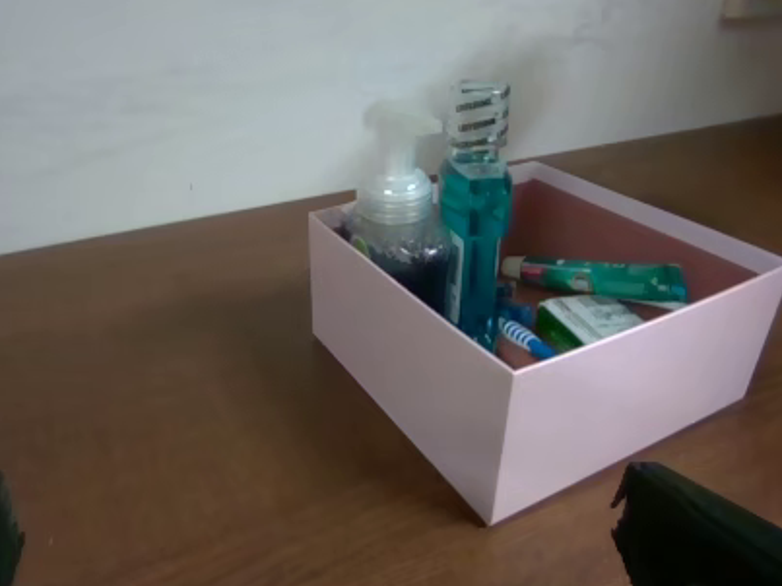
Gripper needs to go left or right to reach the toothpaste tube at pixel [629, 282]?
right

What's the forward offset of the toothpaste tube at pixel [629, 282] from the fingertips along the tool axis in centimetres?
29.4

